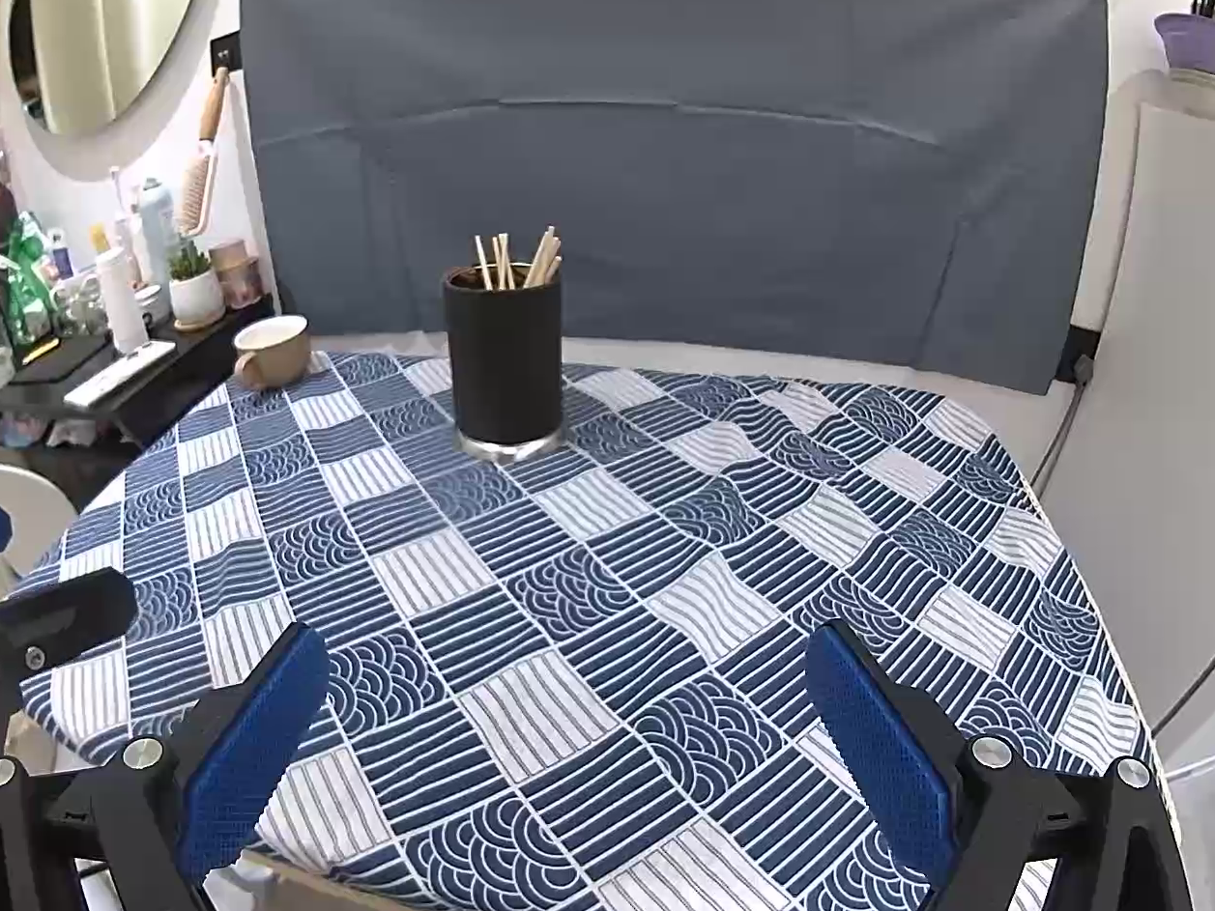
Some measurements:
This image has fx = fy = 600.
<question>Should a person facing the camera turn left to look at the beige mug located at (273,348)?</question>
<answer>no</answer>
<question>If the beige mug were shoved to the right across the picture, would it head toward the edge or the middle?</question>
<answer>the middle</answer>
